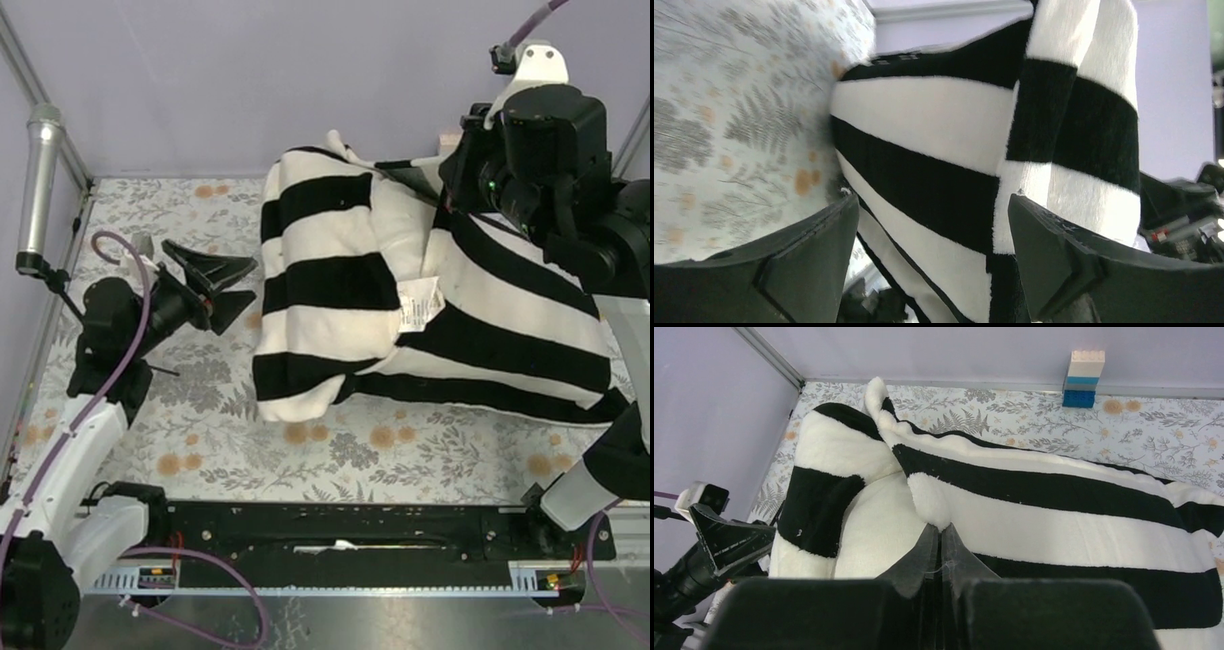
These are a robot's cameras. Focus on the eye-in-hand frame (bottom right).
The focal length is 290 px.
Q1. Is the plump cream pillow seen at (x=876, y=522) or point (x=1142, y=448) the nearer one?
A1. the plump cream pillow seen at (x=876, y=522)

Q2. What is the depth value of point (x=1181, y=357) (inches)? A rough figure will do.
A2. 22 in

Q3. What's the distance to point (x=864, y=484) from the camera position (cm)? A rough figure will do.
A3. 22 cm

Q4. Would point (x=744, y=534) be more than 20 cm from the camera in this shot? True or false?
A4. true

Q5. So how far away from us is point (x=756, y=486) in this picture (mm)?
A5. 802 mm

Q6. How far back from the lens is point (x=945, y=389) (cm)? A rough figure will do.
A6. 76 cm

